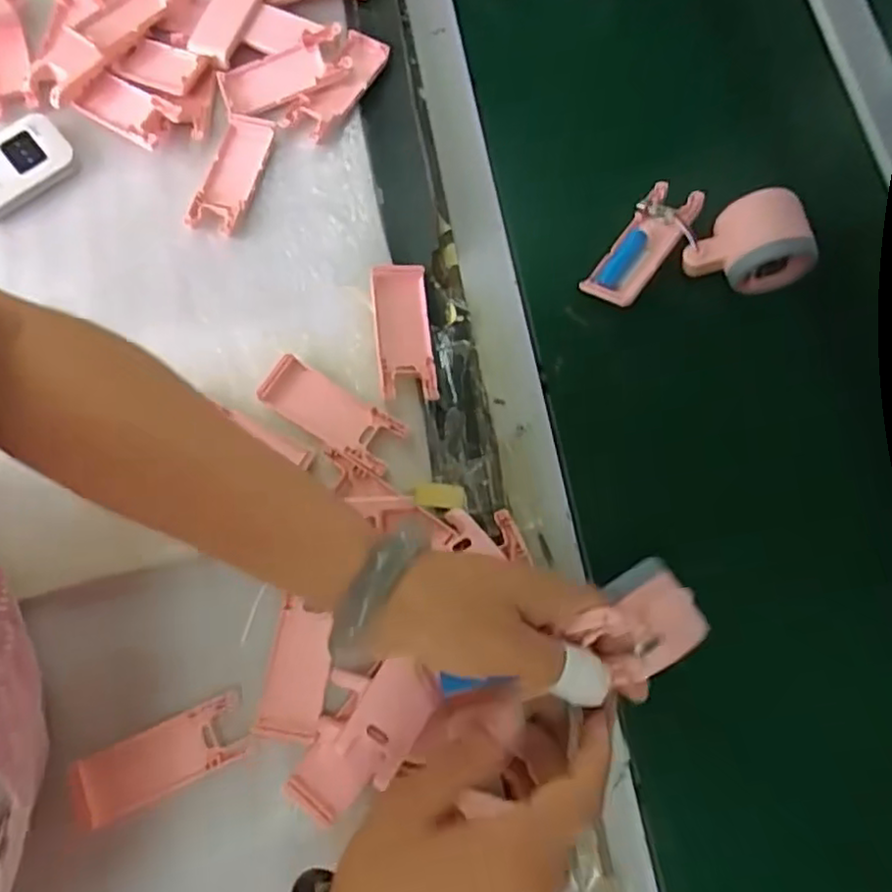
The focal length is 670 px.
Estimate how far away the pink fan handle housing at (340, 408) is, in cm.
45.3
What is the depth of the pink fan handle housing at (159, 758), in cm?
40.4
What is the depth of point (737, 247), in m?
0.451
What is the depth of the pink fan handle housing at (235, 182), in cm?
52.0
